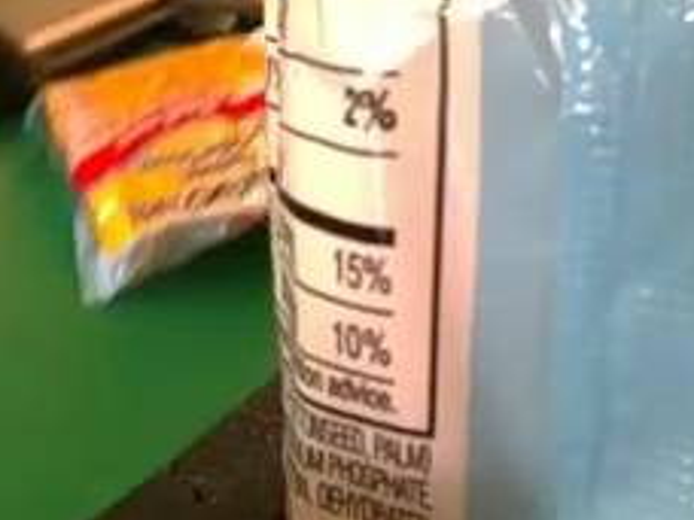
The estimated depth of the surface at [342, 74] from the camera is 6.1 centimetres.
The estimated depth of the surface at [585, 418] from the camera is 6.3 centimetres.
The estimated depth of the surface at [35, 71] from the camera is 48.3 centimetres.
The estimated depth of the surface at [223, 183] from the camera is 44.1 centimetres.
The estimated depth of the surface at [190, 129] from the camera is 45.4 centimetres.
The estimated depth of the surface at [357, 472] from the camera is 6.7 centimetres.
